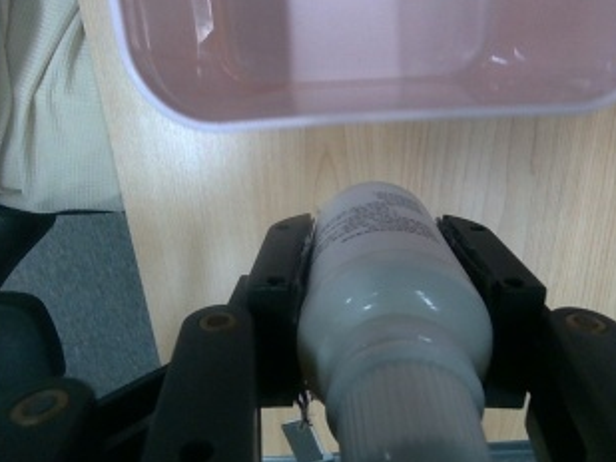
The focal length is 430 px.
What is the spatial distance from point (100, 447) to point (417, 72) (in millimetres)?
233

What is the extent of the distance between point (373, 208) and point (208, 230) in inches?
8.08

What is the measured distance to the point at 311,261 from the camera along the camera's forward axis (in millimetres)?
87

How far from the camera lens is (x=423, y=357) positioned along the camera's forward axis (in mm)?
60

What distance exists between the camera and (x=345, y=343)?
0.066m

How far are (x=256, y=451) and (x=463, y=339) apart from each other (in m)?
0.036

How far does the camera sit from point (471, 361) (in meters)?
0.067

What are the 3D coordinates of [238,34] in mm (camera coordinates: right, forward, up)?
(-37, 234, 105)

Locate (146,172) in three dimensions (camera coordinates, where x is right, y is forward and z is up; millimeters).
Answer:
(-96, 265, 35)

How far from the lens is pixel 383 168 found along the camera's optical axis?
264mm

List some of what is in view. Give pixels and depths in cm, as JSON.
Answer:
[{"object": "white bottle", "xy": [379, 283], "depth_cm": 6.9}]

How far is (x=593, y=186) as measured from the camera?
0.267 meters

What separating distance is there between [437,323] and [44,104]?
302 mm

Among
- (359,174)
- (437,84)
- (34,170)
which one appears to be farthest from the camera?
(34,170)

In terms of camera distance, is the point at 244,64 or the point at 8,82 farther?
the point at 8,82

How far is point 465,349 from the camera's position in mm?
67

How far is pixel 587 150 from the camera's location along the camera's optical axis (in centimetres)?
25.9

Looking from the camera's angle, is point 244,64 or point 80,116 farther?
point 80,116
